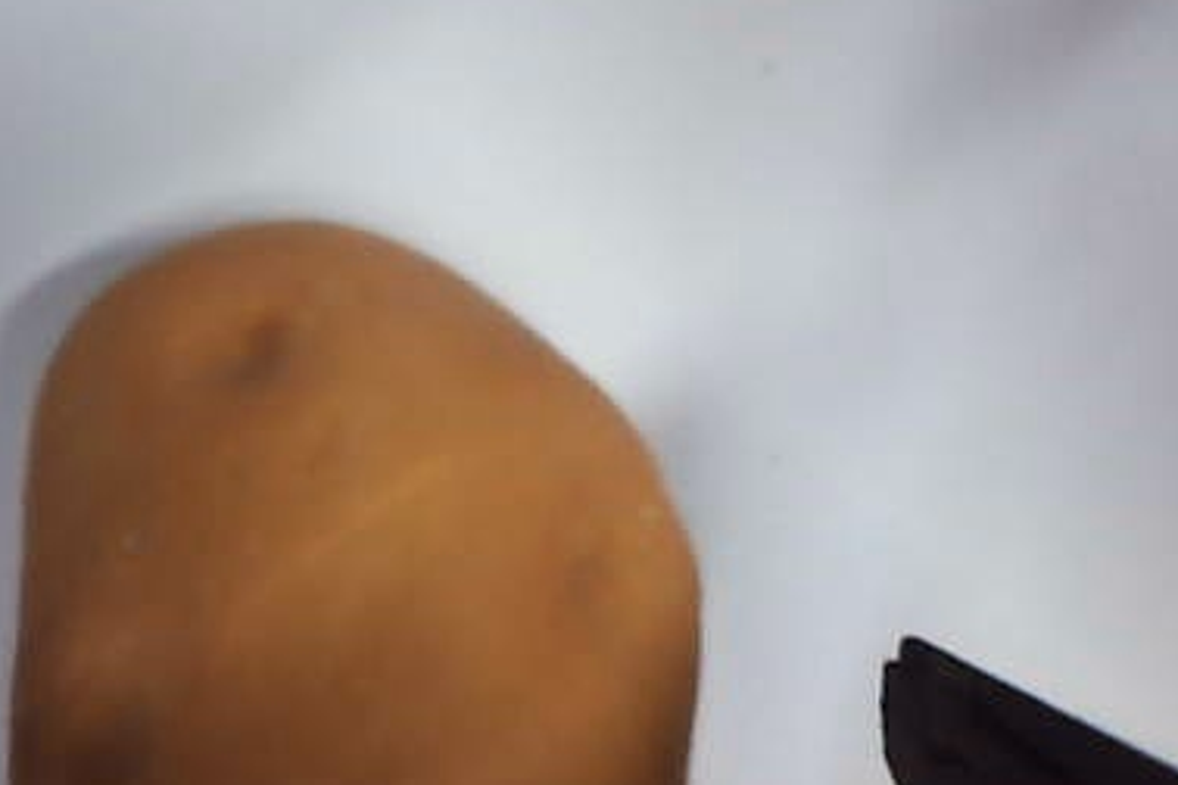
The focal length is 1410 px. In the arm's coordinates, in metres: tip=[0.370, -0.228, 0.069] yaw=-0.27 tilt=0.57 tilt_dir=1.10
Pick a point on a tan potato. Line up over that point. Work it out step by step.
Tan potato: at (344, 689)
Where the gripper would land: (412, 692)
Gap right in the picture ≈ -0.008 m
Gap up in the picture ≈ 0.001 m
Picture right, in the arm's axes = (cos(yaw), sin(yaw)) = (cos(-0.27), sin(-0.27)) = (0.964, -0.267)
Picture up, in the arm's axes = (-sin(yaw), cos(yaw)) = (0.267, 0.964)
Move = gap right × picture right + gap up × picture up = -0.008 × (0.964, -0.267) + 0.001 × (0.267, 0.964) = (-0.007, 0.003) m
New position = tip + move = (0.370, -0.228) + (-0.007, 0.003) = (0.363, -0.225) m
Distance to move = √((-0.007)² + 0.003²) = 0.008 m
Lined up already (within 0.02 m)? 0.008 < 0.02, so yes
